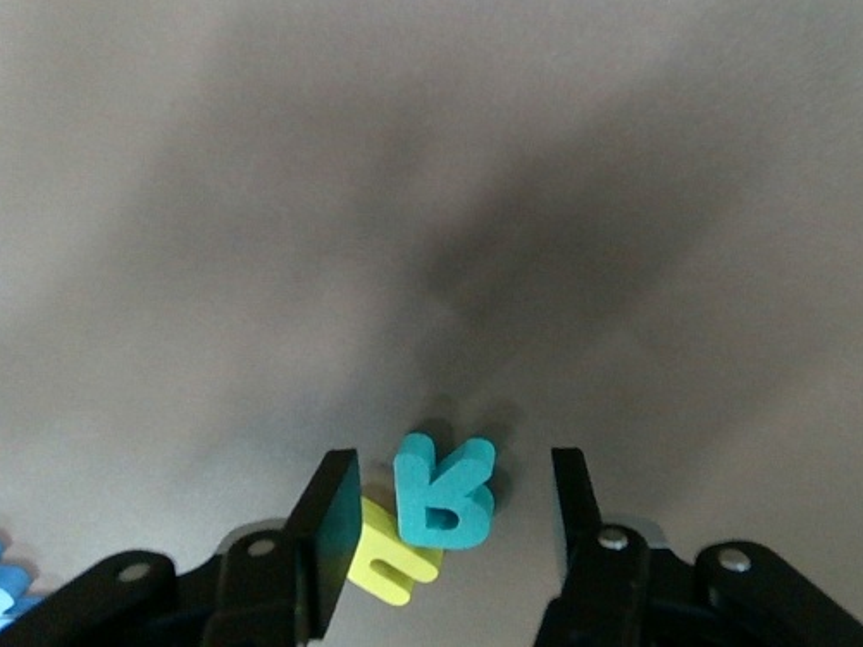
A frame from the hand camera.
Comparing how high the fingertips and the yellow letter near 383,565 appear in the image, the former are higher.
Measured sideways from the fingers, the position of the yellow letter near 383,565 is 22 millimetres left.
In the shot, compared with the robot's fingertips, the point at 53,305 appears higher.
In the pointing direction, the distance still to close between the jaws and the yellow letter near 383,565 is 25 millimetres.
